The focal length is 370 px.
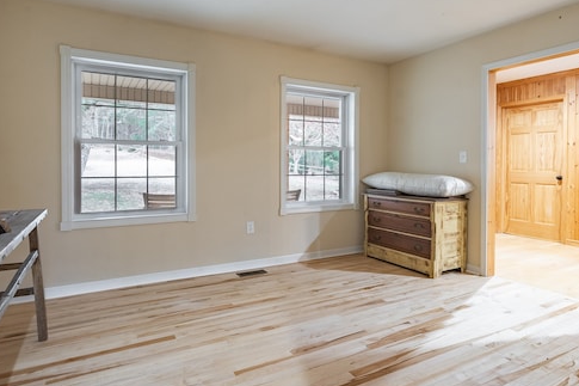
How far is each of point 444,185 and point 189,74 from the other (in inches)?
105

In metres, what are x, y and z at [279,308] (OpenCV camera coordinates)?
(-0.07, 0.88, 2.90)

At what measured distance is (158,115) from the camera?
3.58 metres

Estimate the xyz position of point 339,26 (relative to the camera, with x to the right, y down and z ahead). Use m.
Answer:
(0.48, -1.59, 3.42)

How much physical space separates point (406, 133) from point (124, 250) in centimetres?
333

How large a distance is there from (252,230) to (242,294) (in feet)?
2.89

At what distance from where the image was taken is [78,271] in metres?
3.26

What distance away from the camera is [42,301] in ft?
7.93

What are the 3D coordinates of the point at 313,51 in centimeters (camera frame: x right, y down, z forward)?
(28, -163, 417)

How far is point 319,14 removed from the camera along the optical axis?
3.15 meters

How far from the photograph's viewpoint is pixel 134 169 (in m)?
3.53

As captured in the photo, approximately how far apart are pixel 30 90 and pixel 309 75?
261 cm

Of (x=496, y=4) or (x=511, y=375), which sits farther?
(x=496, y=4)

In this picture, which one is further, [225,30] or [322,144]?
[322,144]

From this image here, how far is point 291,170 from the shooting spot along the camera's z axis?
432 cm

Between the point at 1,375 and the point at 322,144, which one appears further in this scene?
the point at 322,144

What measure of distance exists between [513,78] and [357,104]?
8.70 feet

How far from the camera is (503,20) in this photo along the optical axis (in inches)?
124

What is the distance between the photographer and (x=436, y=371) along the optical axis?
201 cm

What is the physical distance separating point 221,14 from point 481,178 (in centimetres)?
291

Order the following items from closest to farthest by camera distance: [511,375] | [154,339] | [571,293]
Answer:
1. [511,375]
2. [154,339]
3. [571,293]

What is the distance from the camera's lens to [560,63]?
4370 millimetres

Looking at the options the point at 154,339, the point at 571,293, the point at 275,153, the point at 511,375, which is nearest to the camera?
the point at 511,375
